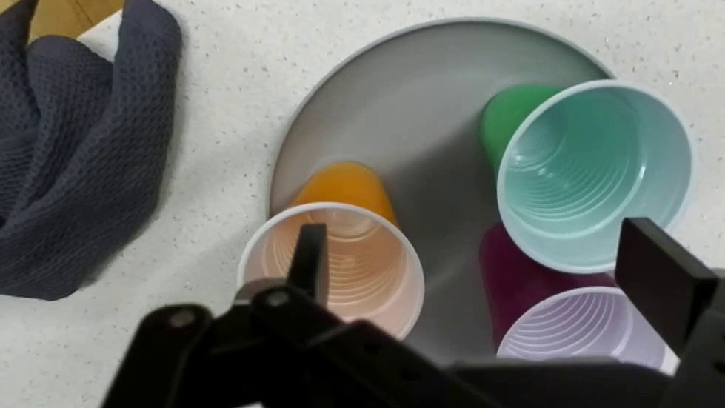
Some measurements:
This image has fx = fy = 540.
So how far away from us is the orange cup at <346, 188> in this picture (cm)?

30.8 cm

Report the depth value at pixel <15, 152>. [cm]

31.0 cm

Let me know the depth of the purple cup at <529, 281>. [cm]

29.4 cm

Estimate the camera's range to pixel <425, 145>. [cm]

36.4 cm

